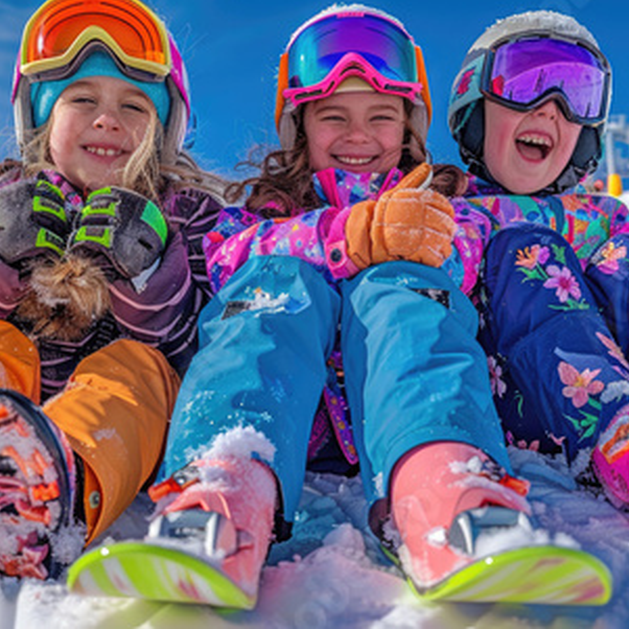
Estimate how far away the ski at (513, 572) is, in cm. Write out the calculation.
Edge pixels: (418, 588), (612, 595)
True size ≈ 25.0 cm
Size in pixels = √((612 - 418)² + (595 - 588)²) = 194 px
Focal length ≈ 720 px
Depth = focal length · true size / size in pixels = 720 · 25.0 / 194 = 92.8 cm
